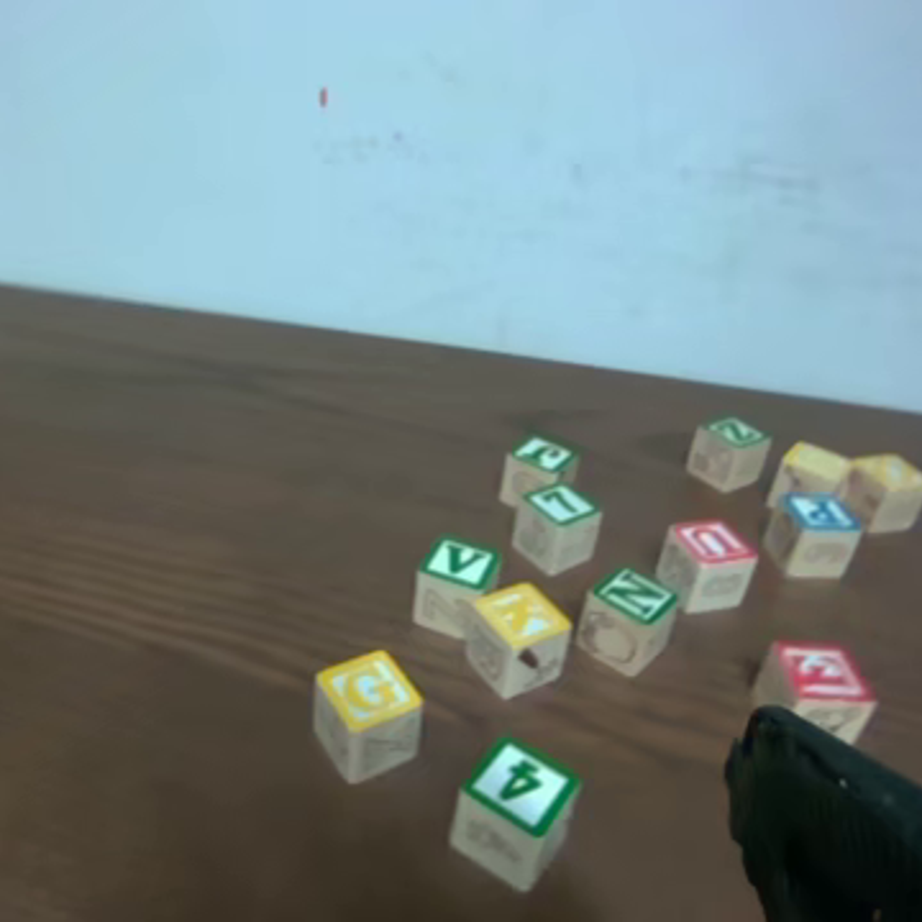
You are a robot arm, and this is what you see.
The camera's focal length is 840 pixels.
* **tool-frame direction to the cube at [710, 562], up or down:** down
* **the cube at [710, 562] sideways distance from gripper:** 16.0cm to the right
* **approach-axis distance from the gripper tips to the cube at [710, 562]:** 24.5cm
